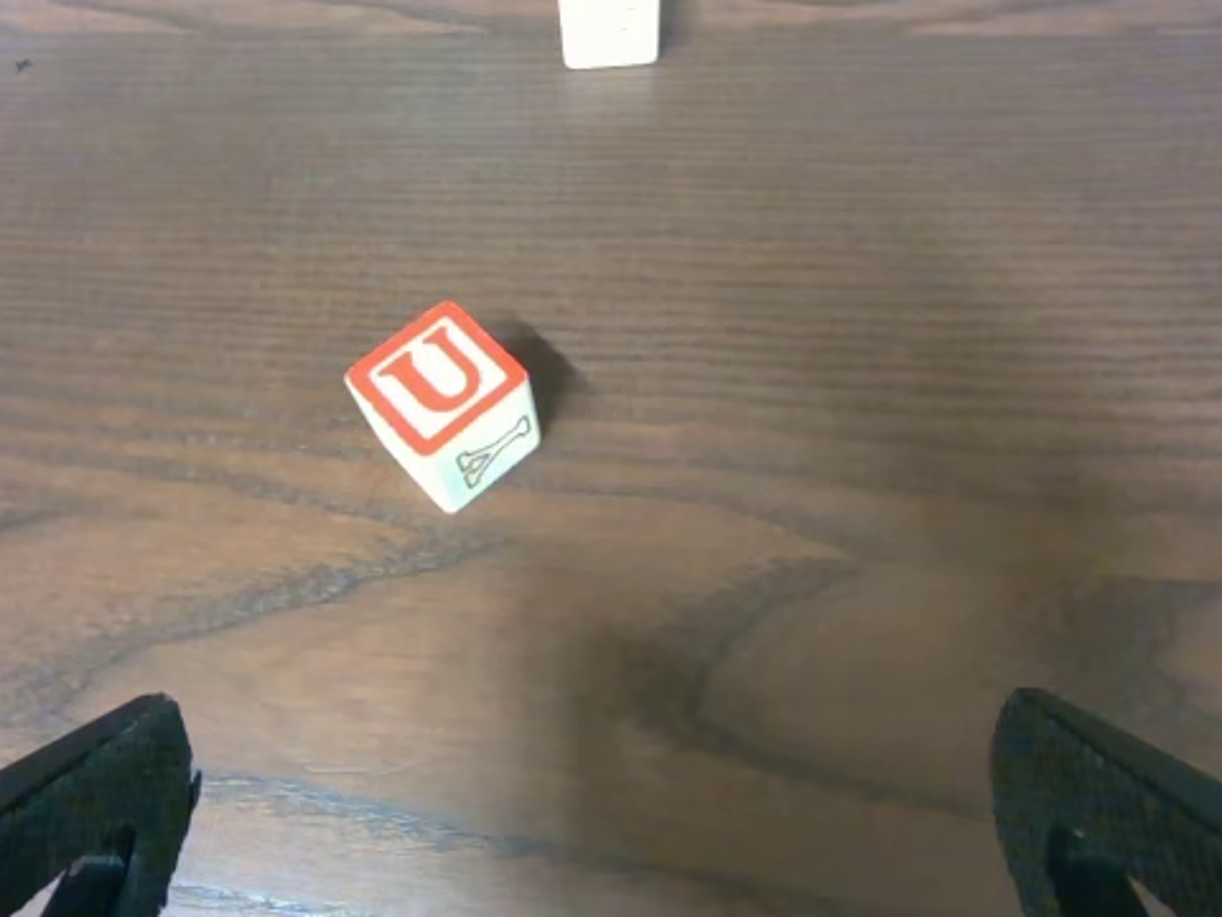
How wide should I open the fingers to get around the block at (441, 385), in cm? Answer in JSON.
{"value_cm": 3.3}
